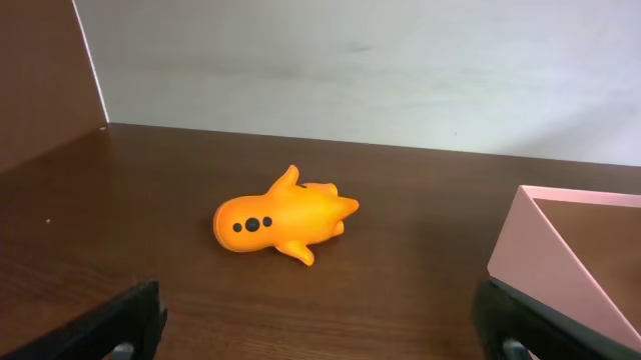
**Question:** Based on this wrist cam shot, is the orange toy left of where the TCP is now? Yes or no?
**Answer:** Yes.

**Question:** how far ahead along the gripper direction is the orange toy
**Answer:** 203 mm.

